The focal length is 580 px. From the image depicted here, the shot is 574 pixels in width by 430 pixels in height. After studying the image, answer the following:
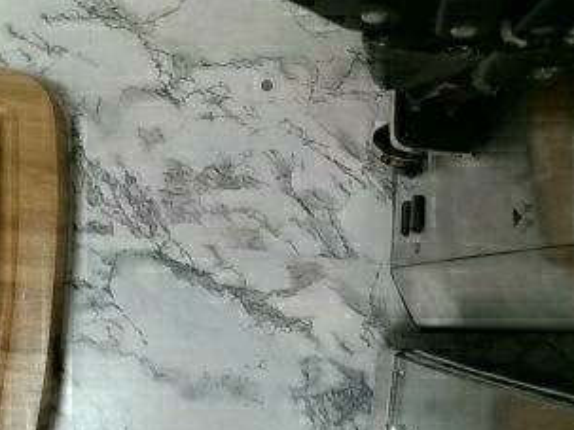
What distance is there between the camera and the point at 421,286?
0.24m

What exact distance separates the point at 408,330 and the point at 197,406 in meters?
0.11

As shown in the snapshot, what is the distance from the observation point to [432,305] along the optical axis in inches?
9.47

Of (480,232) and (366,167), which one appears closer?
(480,232)

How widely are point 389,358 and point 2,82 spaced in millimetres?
212

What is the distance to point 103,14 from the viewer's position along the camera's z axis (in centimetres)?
30.3

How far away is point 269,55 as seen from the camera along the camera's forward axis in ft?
1.01

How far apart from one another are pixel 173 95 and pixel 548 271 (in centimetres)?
20.9

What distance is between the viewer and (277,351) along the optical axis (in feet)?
0.96

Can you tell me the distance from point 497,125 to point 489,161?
0.46 inches

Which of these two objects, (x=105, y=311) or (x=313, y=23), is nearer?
(x=105, y=311)

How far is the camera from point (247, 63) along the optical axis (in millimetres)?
307

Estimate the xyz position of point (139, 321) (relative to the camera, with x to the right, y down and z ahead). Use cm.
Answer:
(-7.0, 5.1, 28.6)

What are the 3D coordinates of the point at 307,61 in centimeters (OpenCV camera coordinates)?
(1.1, -8.2, 31.1)

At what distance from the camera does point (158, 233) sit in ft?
0.96

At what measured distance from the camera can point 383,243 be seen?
30.4 cm

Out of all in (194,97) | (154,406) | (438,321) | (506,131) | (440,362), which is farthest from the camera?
(194,97)

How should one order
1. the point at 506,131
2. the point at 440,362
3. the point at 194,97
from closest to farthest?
the point at 506,131
the point at 440,362
the point at 194,97

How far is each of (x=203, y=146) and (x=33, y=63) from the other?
3.58 inches

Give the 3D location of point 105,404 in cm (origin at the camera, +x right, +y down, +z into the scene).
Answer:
(-8.4, 8.7, 28.0)

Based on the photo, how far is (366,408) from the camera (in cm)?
29.2

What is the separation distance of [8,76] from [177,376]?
159mm
